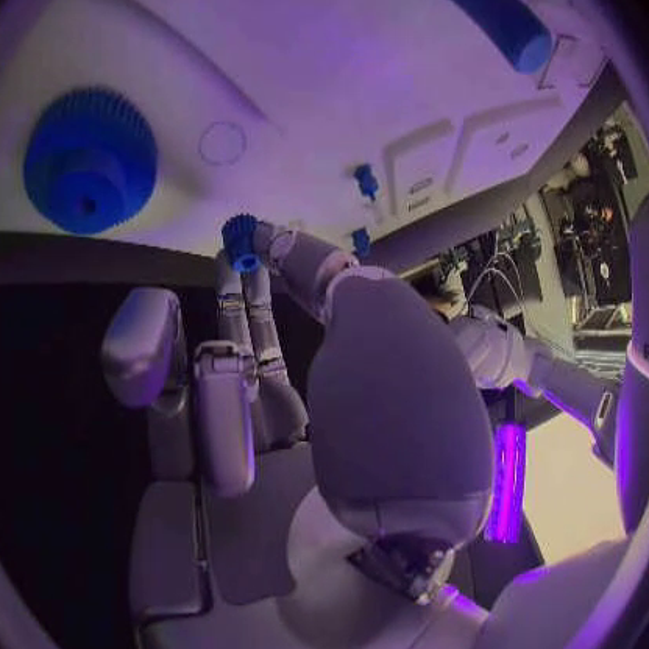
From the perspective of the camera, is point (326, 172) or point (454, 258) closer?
point (326, 172)

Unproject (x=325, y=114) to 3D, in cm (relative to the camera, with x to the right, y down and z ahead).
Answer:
(0.2, -8.7, 8.9)

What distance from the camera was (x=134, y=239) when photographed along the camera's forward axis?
102 millimetres

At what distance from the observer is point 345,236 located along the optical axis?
255mm

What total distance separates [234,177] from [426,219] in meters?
0.285

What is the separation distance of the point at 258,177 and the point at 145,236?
85mm

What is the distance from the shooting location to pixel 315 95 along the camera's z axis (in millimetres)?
77

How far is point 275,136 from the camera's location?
92 millimetres

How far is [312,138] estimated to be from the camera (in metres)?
0.101

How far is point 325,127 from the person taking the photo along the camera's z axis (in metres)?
0.097

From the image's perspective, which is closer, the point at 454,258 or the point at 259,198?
the point at 259,198

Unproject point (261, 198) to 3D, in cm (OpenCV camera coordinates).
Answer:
(-4.4, -7.2, 13.5)

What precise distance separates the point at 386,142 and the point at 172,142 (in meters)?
0.128

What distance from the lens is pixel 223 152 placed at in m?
0.086

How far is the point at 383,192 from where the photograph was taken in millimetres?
183

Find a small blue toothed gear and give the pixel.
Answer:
(239, 241)

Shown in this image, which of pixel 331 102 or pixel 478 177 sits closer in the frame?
pixel 331 102

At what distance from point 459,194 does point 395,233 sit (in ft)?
0.362
